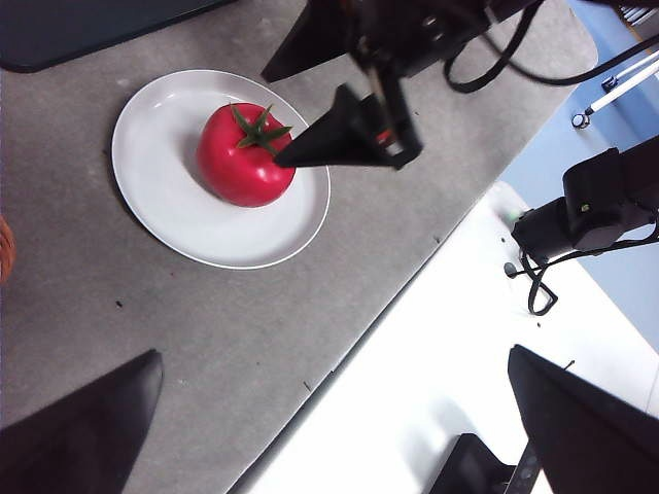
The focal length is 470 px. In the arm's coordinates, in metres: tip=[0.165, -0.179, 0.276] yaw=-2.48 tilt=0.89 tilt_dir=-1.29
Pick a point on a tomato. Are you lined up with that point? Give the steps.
Tomato: pixel (242, 157)
Going straight down, the gripper lands at: (188, 434)
Gap right in the picture ~ 0.005 m
Gap up in the picture ~ 0.197 m
Picture right, in the arm's axes = (cos(yaw), sin(yaw)) = (cos(-2.48), sin(-2.48)) = (-0.789, -0.614)
Picture up, in the arm's axes = (-sin(yaw), cos(yaw)) = (0.614, -0.789)
Move = gap right * picture right + gap up * picture up = 0.005 * (-0.789, -0.614) + 0.197 * (0.614, -0.789) = (0.117, -0.159) m
New position = tip + move = (0.165, -0.179) + (0.117, -0.159) = (0.282, -0.338) m
Length of the move = sqrt(0.117**2 + (-0.159)**2) = 0.197 m
Lined up (within 0.02 m)? 0.197 >= 0.02, so no
